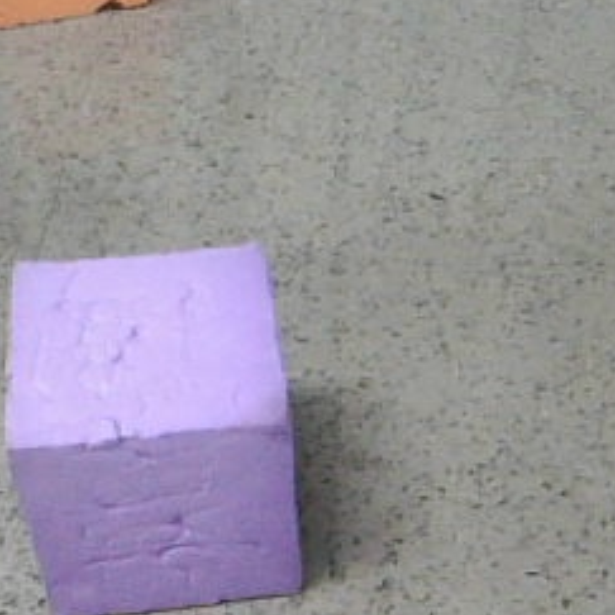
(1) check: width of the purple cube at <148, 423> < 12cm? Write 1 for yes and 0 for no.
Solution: 1
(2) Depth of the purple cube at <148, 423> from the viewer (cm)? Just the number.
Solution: 25.2
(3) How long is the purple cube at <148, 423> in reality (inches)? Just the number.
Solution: 3.2
